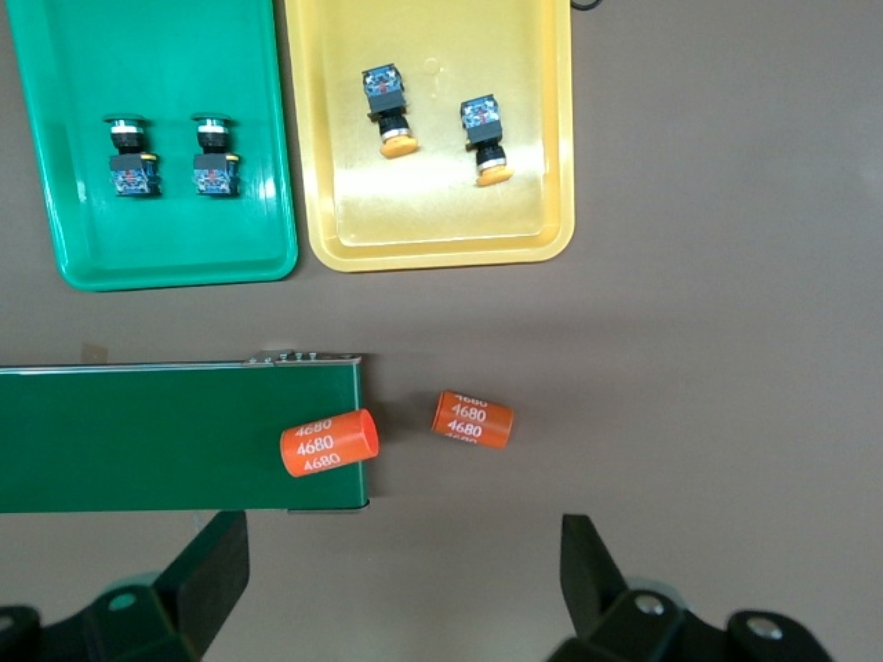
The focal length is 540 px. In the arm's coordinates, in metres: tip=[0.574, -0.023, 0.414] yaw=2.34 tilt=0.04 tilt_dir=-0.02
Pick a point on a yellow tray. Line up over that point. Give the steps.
Yellow tray: pixel (406, 213)
Spot straight below the gripper: (442, 332)
Gap right in the picture ≈ -0.037 m
Gap up in the picture ≈ 0.126 m
Picture right, in the arm's axes = (cos(yaw), sin(yaw)) = (cos(2.34), sin(2.34)) = (-0.696, 0.718)
Picture up, in the arm's axes = (-sin(yaw), cos(yaw)) = (-0.718, -0.696)
Move = gap right × picture right + gap up × picture up = -0.037 × (-0.696, 0.718) + 0.126 × (-0.718, -0.696) = (-0.065, -0.114) m
Target = tip + move = (0.574, -0.023) + (-0.065, -0.114) = (0.509, -0.137) m
Length of the move = √((-0.065)² + (-0.114)²) = 0.131 m
Lined up already (within 0.02 m)? 0.131 ≥ 0.02, so no
